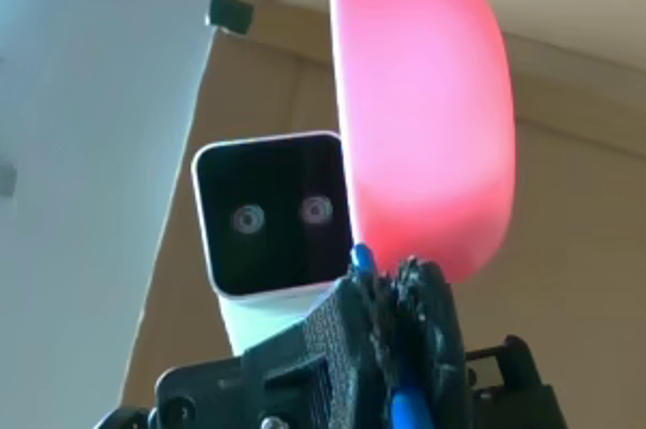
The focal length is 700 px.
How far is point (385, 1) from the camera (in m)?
0.131
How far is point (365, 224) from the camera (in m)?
0.129
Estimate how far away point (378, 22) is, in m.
0.129
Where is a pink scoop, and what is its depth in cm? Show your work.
Position in the image: (421, 74)
Endpoints: (341, 124), (512, 111)
Span in pixels = sqrt((512 - 341)^2 + (124 - 111)^2) = 171 px
Real span ≈ 3.2 cm
Depth = focal length * real span / span in pixels = 700 * 3.2 / 171 = 13.1 cm
